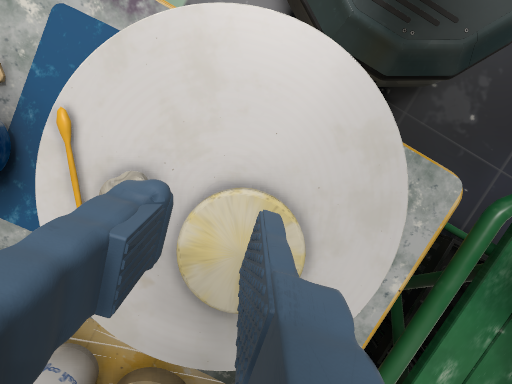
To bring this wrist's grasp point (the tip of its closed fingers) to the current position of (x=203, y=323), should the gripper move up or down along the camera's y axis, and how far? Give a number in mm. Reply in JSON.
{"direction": "down", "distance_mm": 82}

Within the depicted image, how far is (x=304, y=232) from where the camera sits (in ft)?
0.805

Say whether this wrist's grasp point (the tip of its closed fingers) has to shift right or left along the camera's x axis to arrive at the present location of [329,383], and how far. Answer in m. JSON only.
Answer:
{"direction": "right", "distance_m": 0.016}

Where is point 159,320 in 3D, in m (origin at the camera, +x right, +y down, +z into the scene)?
(-0.076, 0.101, 0.253)

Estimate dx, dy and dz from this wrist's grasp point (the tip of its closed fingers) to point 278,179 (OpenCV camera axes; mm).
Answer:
(20, -31, 96)

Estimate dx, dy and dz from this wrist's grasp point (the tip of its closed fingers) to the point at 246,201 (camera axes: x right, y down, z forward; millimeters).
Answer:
(-3, -15, 82)

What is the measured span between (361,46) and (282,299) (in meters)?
0.666

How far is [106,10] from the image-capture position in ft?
0.929

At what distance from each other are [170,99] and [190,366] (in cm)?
20.9

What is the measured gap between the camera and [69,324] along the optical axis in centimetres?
8.1

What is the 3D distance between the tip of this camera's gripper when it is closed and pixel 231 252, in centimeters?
9.1

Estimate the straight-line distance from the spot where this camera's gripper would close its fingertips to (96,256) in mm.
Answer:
71

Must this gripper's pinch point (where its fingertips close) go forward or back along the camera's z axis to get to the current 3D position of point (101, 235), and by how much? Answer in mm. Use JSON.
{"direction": "back", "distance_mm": 58}

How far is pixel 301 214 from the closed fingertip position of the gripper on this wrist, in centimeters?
10.7

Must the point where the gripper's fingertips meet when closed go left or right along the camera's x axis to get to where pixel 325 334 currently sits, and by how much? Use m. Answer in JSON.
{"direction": "right", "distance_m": 0.019}

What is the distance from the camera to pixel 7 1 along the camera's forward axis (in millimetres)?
281

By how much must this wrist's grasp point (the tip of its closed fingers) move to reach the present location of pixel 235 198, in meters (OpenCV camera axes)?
(-0.011, -0.017, 0.082)

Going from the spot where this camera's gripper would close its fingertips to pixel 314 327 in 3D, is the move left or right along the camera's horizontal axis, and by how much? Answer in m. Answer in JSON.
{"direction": "right", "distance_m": 0.016}

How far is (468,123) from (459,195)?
0.637 metres

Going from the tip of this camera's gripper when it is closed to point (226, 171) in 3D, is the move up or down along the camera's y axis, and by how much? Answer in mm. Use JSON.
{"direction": "up", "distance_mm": 37}
